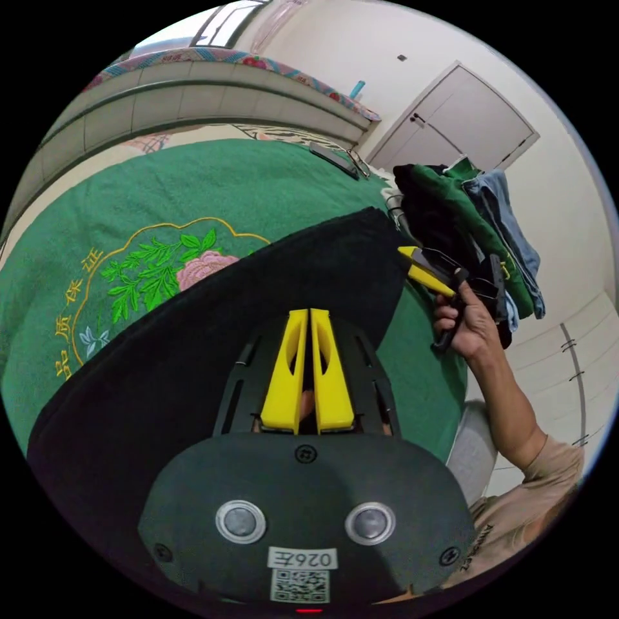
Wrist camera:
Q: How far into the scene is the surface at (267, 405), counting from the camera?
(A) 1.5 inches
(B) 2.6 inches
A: B
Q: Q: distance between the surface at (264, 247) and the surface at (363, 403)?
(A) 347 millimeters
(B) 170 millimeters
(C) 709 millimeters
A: B
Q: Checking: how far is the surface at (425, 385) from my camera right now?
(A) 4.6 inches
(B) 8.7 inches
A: B
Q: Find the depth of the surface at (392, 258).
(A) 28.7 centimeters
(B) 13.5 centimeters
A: A
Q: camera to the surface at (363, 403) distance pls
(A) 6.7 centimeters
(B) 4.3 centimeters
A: A
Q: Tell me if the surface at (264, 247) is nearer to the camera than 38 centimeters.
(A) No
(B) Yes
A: B
